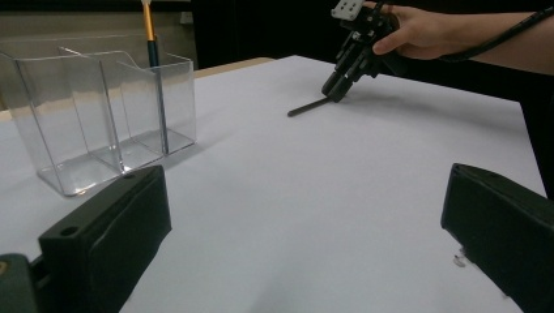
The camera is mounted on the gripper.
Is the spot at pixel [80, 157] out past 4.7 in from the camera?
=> Yep.
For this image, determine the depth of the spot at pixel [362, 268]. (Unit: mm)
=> 179 mm.
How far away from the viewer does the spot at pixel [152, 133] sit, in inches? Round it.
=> 10 in.
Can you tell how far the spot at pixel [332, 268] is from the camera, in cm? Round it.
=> 18 cm.
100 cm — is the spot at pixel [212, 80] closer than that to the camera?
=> Yep.
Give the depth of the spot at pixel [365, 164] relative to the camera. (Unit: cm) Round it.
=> 29 cm.
